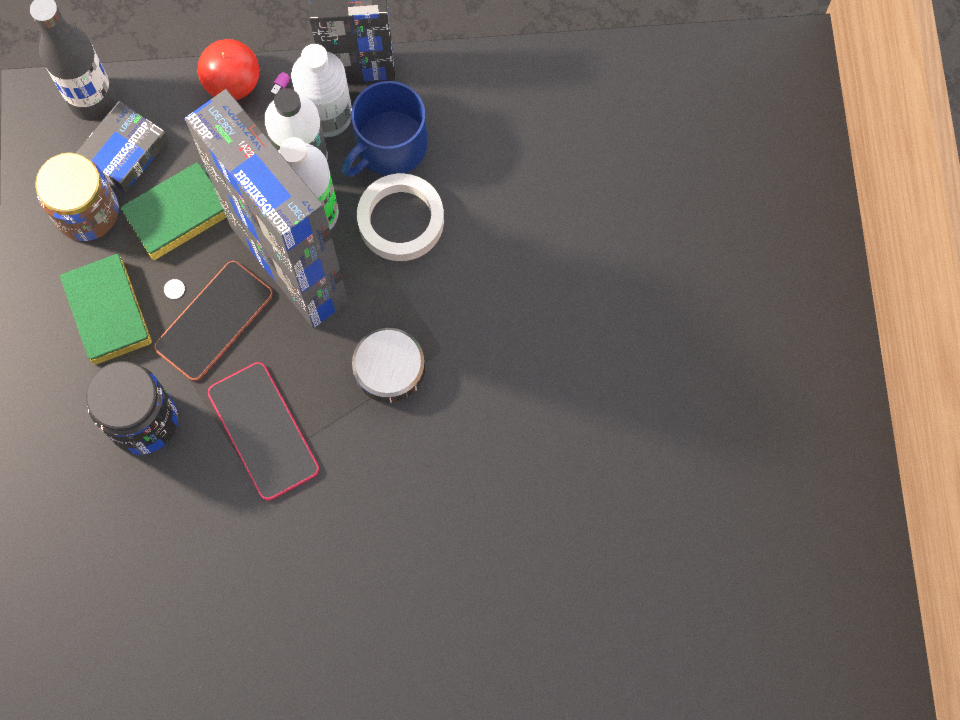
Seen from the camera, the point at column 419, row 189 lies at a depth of 1.93 meters.
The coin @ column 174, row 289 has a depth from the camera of 1.92 meters.
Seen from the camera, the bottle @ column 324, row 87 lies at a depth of 1.86 meters.
